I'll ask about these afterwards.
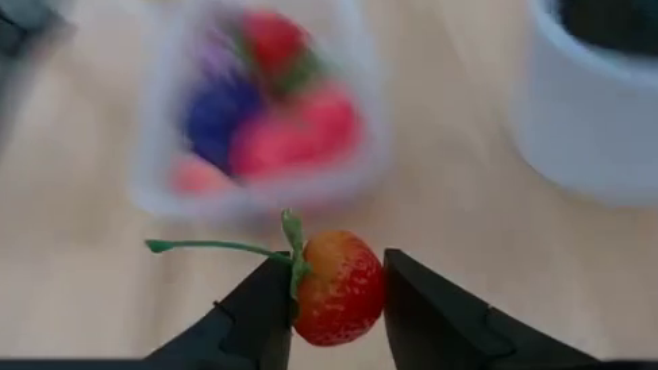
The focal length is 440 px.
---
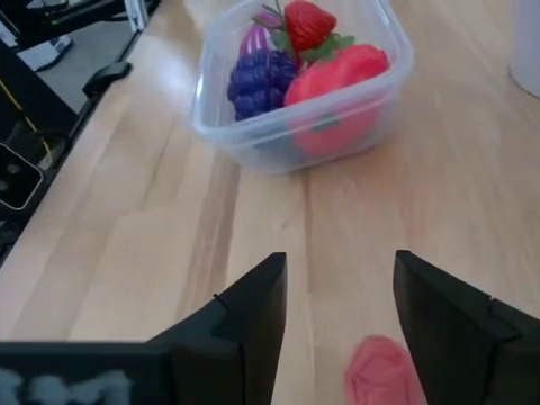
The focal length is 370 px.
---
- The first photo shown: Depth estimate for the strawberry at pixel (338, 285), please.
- The distance between the camera and the strawberry at pixel (338, 285) comes out to 3.7 inches.
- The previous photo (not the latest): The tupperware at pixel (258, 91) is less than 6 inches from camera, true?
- No
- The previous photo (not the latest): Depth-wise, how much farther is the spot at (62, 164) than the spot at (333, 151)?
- Behind the spot at (333, 151), at a greater camera distance, sits the spot at (62, 164), by 3.2 inches.
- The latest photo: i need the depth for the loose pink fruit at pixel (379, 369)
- The distance between the lens and the loose pink fruit at pixel (379, 369) is 5.3 inches.
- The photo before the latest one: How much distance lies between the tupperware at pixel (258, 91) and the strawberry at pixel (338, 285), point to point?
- Going straight from the tupperware at pixel (258, 91) to the strawberry at pixel (338, 285) covers 5.8 inches.
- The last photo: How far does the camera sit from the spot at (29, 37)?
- Measured from the camera, the spot at (29, 37) is 25.9 inches away.
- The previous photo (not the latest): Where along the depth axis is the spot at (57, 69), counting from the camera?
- Along the camera's viewing axis, the spot at (57, 69) is 13.0 inches out.
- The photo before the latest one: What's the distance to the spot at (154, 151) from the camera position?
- From where the picture was taken, the spot at (154, 151) is about 10.2 inches away.
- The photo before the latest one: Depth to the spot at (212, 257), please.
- Measured from the camera, the spot at (212, 257) is 8.6 inches away.
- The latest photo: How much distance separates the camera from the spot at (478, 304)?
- The z-distance from the camera to the spot at (478, 304) is 2.6 inches.
